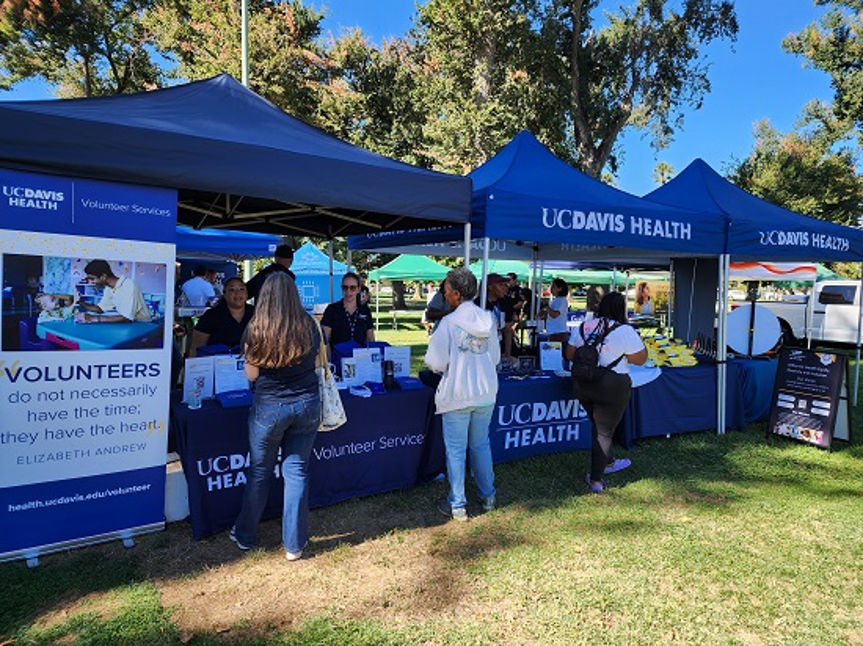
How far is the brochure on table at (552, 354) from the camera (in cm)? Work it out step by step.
Endpoints: (552, 341), (552, 371)
Real size ≈ 27.2 cm
Apparent size = 371 - 341 = 30 px
Focal length ≈ 550 px
Distance = focal length · real size / apparent size = 550 · 27.2 / 30 = 498.7 cm
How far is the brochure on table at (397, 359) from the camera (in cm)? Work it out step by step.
Endpoints: (396, 345), (396, 377)
Real size ≈ 23.8 cm
Apparent size = 377 - 345 = 32 px
Distance = focal length · real size / apparent size = 550 · 23.8 / 32 = 409.1 cm
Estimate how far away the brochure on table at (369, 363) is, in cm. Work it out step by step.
Endpoints: (362, 348), (362, 384)
Real size ≈ 25.4 cm
Apparent size = 384 - 348 = 36 px
Distance = focal length · real size / apparent size = 550 · 25.4 / 36 = 388.1 cm
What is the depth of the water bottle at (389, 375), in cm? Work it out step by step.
Endpoints: (385, 360), (391, 390)
Real size ≈ 22.1 cm
Apparent size = √((391 - 385)² + (390 - 360)²) = 31 px
Distance = focal length · real size / apparent size = 550 · 22.1 / 31 = 392.1 cm
